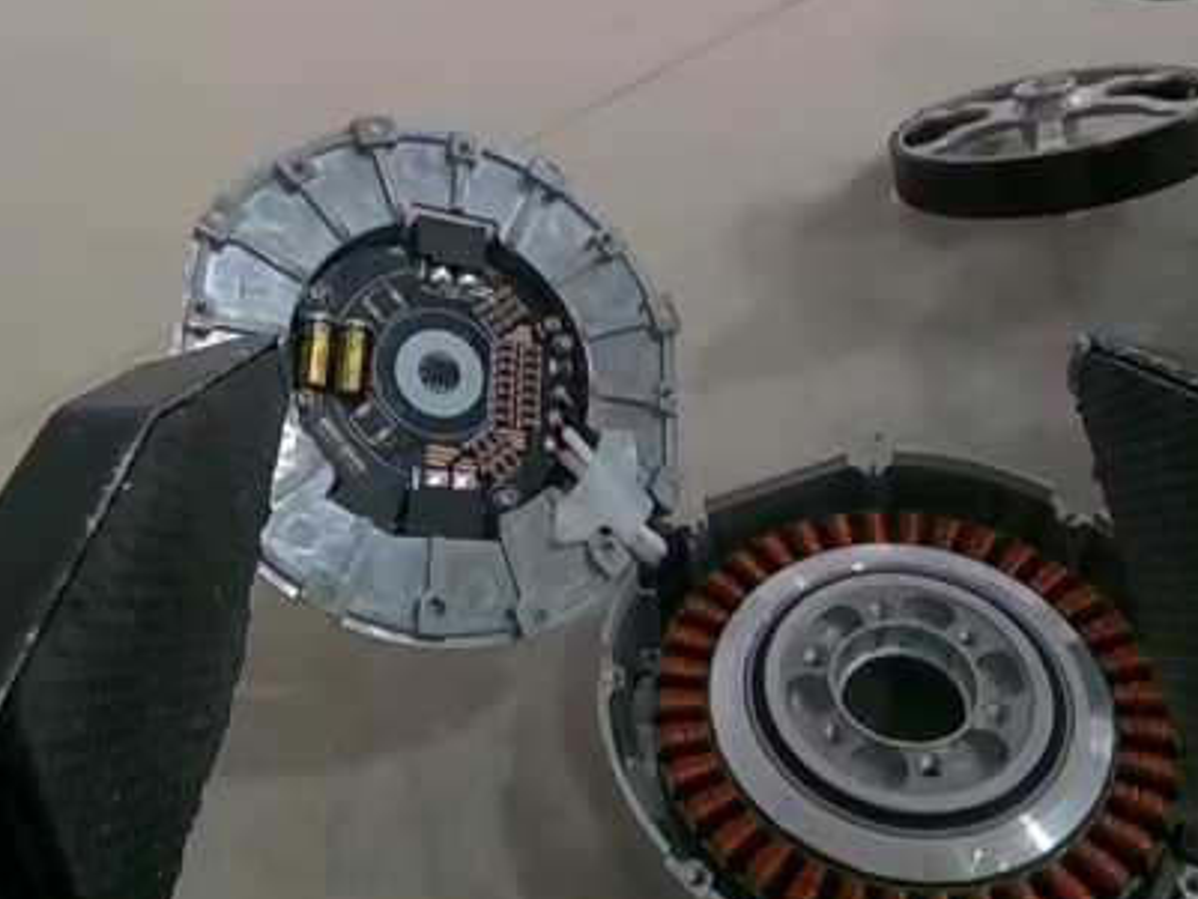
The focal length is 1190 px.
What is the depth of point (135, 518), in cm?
6.8
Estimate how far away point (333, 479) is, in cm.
12.2
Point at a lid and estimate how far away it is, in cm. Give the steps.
Location: (476, 476)
Opposite edges: (348, 129), (540, 632)
Span in the image = sqrt((540 - 348)^2 + (632 - 129)^2) = 538 px
True span: about 6.3 cm
Depth = focal length * true span / span in the image = 1190 * 6.3 / 538 = 13.9 cm
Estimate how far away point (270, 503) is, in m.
0.106
